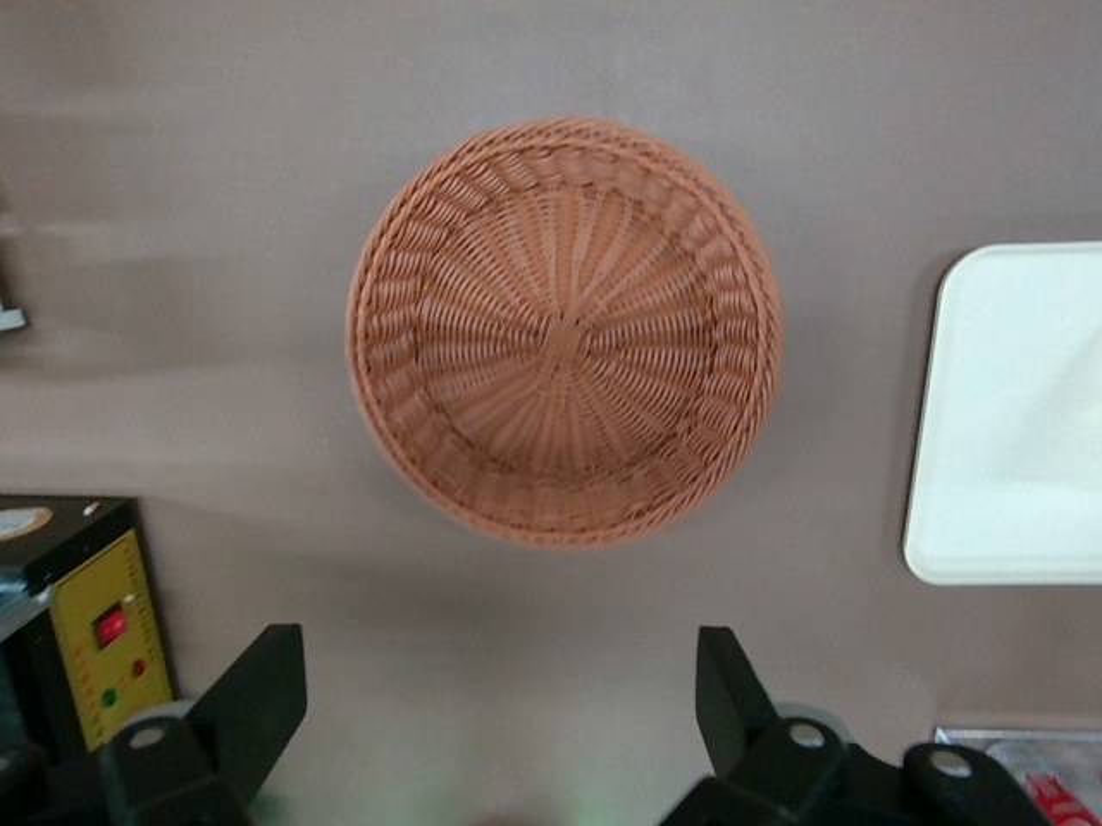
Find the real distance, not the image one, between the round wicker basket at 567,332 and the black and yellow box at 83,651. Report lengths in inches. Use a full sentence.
The estimated distance from the black and yellow box at 83,651 to the round wicker basket at 567,332 is 17.2 in.
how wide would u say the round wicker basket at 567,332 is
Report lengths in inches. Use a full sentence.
For the round wicker basket at 567,332, the width is 11.4 in.
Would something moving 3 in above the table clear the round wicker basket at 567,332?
yes
